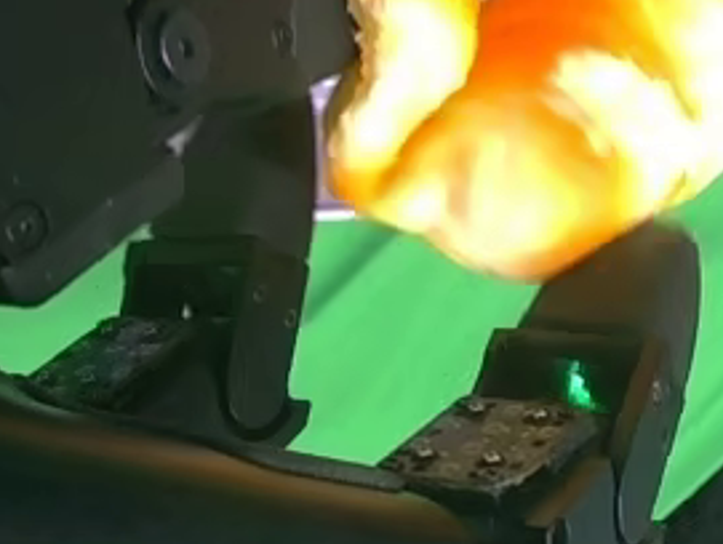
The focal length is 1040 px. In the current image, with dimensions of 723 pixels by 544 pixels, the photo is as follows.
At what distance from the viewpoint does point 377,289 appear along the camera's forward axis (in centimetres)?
28.3

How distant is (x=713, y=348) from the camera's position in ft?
1.260

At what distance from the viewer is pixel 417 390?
0.317m

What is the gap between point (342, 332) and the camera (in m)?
0.287

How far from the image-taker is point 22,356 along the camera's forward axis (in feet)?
0.958

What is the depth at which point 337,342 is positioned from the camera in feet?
0.948
